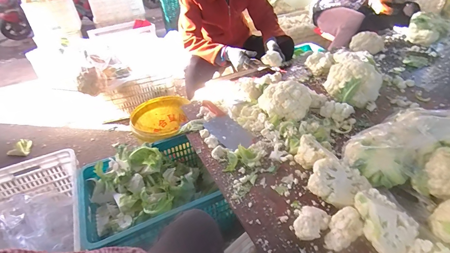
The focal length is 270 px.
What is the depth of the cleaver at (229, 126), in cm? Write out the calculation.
Endpoints: (202, 102), (253, 142)
Real size ≈ 22.6 cm
Size in the image = sqrt((253 - 202)^2 + (142 - 102)^2) = 65 px
Distance = focal length * real size / size in the image = 270 * 22.6 / 65 = 93.9 cm
